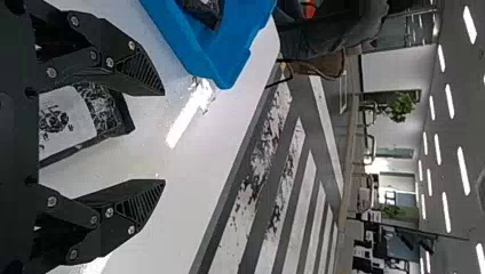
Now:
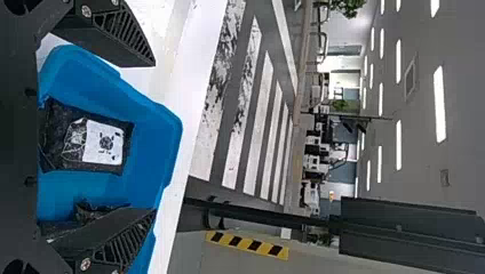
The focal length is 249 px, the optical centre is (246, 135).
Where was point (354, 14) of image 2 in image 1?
[402, 119]
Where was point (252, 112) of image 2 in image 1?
[289, 216]
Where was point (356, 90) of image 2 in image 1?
[411, 196]
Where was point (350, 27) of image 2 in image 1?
[399, 131]
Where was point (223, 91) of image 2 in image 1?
[258, 192]
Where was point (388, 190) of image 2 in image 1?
out of view
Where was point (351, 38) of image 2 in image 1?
[401, 141]
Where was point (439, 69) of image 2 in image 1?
out of view
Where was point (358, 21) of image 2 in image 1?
[407, 125]
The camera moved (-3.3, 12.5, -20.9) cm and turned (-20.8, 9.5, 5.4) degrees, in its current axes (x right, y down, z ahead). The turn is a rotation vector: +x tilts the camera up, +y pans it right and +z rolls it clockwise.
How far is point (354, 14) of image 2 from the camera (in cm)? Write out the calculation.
In image 1: (402, 119)
Lens distortion: small
Without the rotation = (402, 119) rotated by (20.8, -9.5, -5.4) degrees = (355, 14)
Shift in x = 355 - 354 = 1 px, too small to triangulate
Depth by eye ≈ 839.1 cm
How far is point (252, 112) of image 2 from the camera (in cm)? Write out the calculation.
In image 1: (289, 216)
Lens distortion: small
Without the rotation = (289, 216) rotated by (20.8, -9.5, -5.4) degrees = (249, 120)
Shift in y = 120 - 112 = 8 px, too small to triangulate
Depth by eye ≈ 343.1 cm
